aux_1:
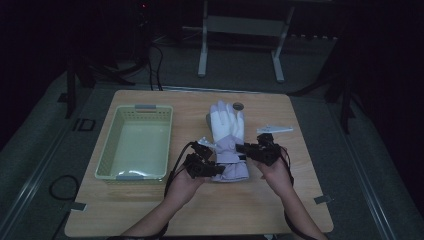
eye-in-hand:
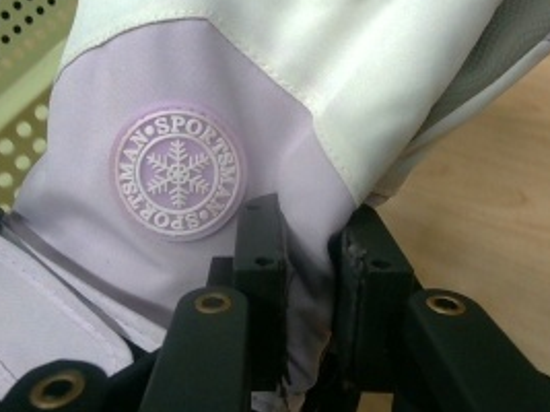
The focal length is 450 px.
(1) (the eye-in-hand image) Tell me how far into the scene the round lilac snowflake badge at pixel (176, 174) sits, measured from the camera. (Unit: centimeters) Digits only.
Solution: 9.6
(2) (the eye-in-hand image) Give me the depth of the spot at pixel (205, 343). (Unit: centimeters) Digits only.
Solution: 6.2
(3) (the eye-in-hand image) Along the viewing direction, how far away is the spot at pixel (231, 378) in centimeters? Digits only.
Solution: 5.5
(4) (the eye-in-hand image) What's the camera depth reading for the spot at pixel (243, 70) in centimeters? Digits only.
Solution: 9.5
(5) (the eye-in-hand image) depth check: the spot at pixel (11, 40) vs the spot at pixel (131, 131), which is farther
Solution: spot at pixel (11, 40)
